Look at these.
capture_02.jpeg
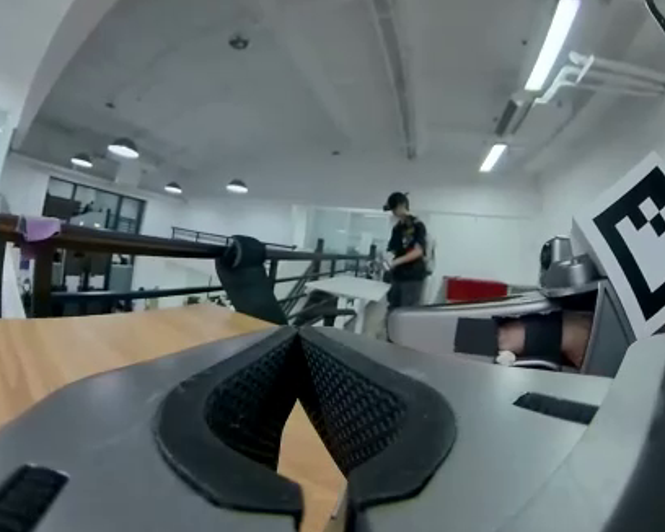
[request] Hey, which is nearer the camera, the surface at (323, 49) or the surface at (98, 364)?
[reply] The surface at (98, 364) is the nearer one.
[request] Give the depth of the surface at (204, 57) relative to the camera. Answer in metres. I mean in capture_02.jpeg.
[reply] Maybe 2.15 m.
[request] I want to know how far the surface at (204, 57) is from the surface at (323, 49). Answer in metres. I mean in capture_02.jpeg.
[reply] roughly 1.59 m
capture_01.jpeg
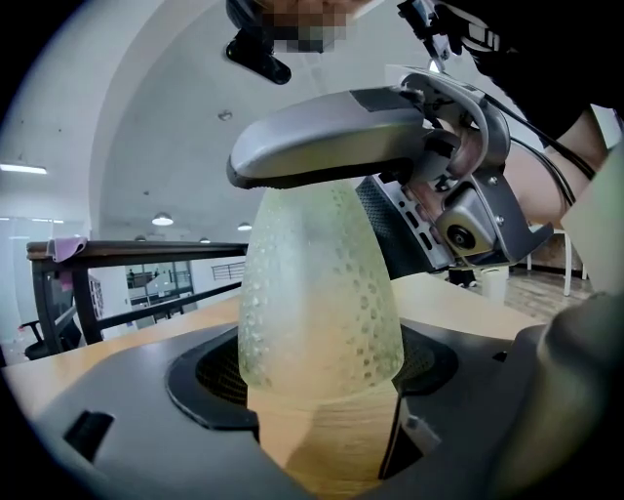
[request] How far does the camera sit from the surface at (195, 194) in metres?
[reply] The depth is 3.37 m.
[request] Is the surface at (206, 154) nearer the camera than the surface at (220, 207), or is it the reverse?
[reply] The surface at (206, 154) is closest.
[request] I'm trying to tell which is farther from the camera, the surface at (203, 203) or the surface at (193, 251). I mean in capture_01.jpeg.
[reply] I'd go with the surface at (203, 203).
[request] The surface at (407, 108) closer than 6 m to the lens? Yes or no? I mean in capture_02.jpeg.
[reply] yes
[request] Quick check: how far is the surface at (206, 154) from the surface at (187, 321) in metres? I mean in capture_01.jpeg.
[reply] The distance is about 3.63 m.
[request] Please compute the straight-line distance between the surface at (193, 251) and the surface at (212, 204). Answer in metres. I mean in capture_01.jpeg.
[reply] About 4.76 m apart.
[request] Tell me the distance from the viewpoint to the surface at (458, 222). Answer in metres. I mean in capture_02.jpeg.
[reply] Maybe 5.25 m.
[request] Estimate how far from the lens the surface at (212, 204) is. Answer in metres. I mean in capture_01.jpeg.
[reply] Its depth is about 4.10 m.
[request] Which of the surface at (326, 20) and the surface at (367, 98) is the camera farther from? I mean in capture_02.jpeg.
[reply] It would be the surface at (367, 98).
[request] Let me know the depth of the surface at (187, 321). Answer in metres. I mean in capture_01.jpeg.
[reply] It's 0.32 m away.
